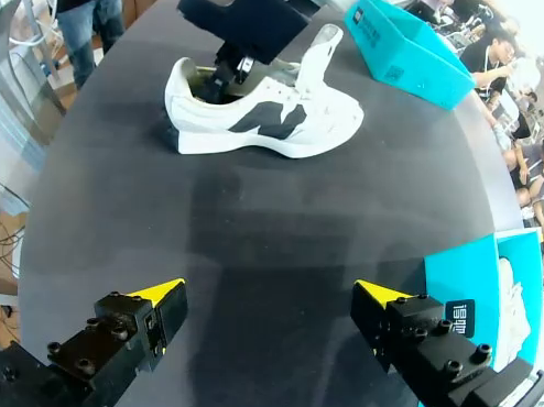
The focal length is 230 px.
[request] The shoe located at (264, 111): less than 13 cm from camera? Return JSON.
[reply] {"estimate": false}
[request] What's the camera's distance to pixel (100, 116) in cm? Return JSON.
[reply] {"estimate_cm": 29.6}
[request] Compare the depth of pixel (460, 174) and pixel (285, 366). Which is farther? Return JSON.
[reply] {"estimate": "pixel (460, 174)"}
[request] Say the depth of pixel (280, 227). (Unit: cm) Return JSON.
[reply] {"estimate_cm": 28.9}
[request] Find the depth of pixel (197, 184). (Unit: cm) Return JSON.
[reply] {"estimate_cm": 28.8}
